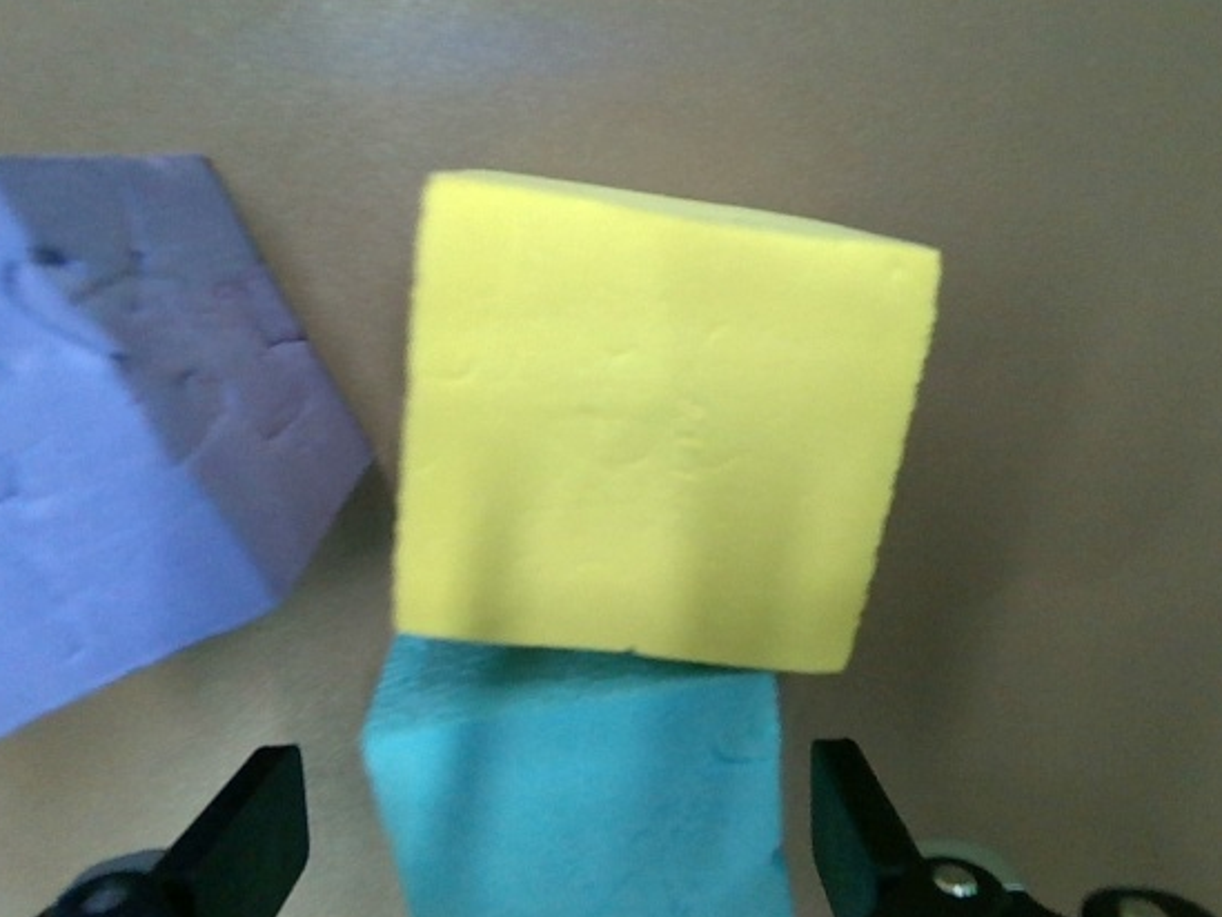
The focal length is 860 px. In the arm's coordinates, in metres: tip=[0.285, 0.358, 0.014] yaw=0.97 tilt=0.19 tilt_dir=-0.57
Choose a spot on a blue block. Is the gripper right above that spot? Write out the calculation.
Blue block: pixel (579, 804)
Where the gripper would land: (560, 755)
Offset right in the picture ≈ 0.005 m
Offset up in the picture ≈ 0.021 m, ignoring height (the point only appears below the landing spot because of the viewpoint)
Picture right, in the arm's axes = (cos(yaw), sin(yaw)) = (cos(0.97), sin(0.97)) = (0.565, 0.825)
Picture up, in the arm's axes = (-sin(yaw), cos(yaw)) = (-0.825, 0.565)
Move = offset right · picture right + offset up · picture up = 0.005 · (0.565, 0.825) + 0.021 · (-0.825, 0.565) = (-0.015, 0.016) m
New position = tip + move = (0.285, 0.358) + (-0.015, 0.016) = (0.270, 0.374) m
Length of the move = √((-0.015)² + 0.016²) = 0.022 m
Lined up (within 0.02 m)? 0.022 ≥ 0.02, so no
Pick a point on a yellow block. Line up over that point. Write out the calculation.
Yellow block: pixel (659, 410)
Where the gripper would land: (560, 755)
Offset right in the picture ≈ 0.017 m
Offset up in the picture ≈ 0.078 m
Picture right, in the arm's axes = (cos(yaw), sin(yaw)) = (cos(0.97), sin(0.97)) = (0.565, 0.825)
Picture up, in the arm's axes = (-sin(yaw), cos(yaw)) = (-0.825, 0.565)
Move = offset right · picture right + offset up · picture up = 0.017 · (0.565, 0.825) + 0.078 · (-0.825, 0.565) = (-0.055, 0.058) m
New position = tip + move = (0.285, 0.358) + (-0.055, 0.058) = (0.230, 0.416) m
Length of the move = √((-0.055)² + 0.058²) = 0.080 m
Lined up before moving (within 0.02 m)? 0.080 ≥ 0.02, so no
